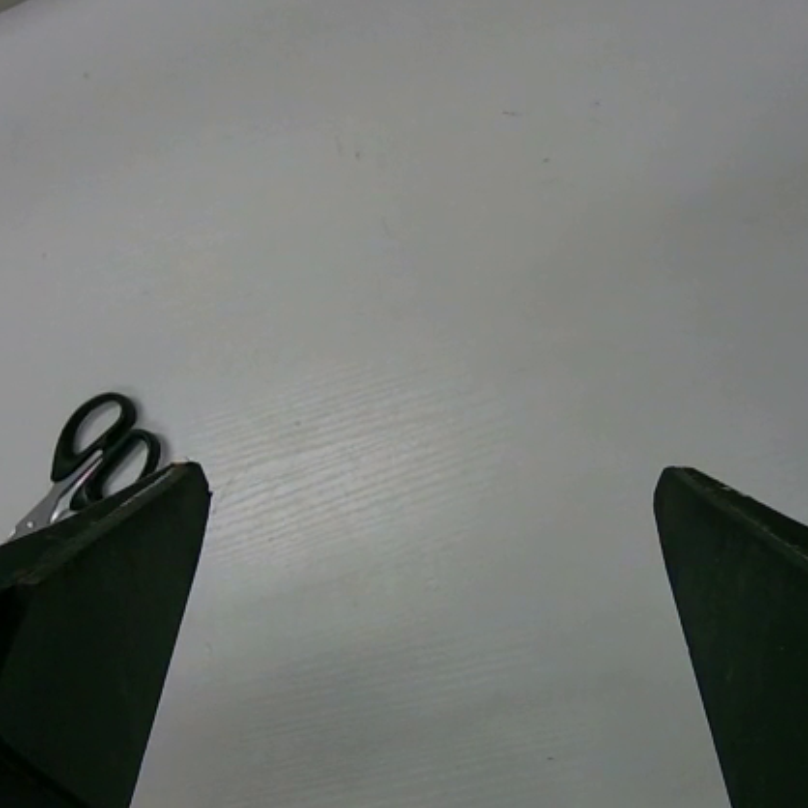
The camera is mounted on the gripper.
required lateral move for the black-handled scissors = left
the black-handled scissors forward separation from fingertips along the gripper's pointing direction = 6.0 inches
